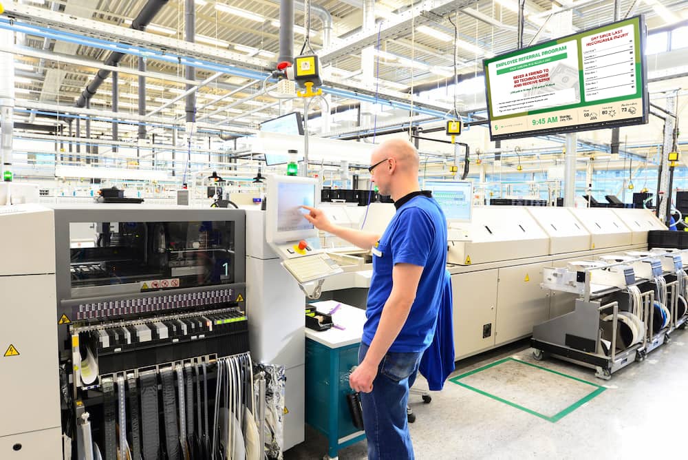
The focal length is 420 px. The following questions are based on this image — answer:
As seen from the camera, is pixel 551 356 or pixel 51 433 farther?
pixel 551 356

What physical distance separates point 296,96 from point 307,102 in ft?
1.34

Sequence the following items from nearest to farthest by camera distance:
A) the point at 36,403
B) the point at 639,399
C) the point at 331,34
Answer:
1. the point at 36,403
2. the point at 639,399
3. the point at 331,34

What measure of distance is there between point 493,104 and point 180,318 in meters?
3.02

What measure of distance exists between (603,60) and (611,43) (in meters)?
0.11

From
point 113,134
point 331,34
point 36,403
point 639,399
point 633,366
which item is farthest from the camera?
point 113,134

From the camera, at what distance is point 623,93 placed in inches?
114

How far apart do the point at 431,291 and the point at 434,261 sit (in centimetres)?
11

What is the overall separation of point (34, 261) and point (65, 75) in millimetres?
10394

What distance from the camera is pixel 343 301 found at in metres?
3.08

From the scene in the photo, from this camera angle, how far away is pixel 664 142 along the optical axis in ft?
17.6

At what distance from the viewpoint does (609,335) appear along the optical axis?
3391 millimetres

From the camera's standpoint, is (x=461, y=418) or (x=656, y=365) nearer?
(x=461, y=418)

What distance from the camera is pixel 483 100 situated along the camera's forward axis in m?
8.92

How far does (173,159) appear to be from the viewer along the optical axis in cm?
1087

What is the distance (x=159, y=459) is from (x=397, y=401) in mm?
971

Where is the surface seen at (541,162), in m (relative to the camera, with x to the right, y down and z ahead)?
(5.02, -1.70, 10.68)

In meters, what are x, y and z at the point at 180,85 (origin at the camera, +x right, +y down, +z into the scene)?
(-3.84, -3.39, 9.90)

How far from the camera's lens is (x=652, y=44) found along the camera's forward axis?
686 centimetres

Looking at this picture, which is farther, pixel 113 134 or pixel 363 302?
pixel 113 134

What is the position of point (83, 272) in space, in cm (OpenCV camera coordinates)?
(-98, 16, 159)

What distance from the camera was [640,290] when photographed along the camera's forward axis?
383cm

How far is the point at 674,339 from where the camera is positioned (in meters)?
3.99
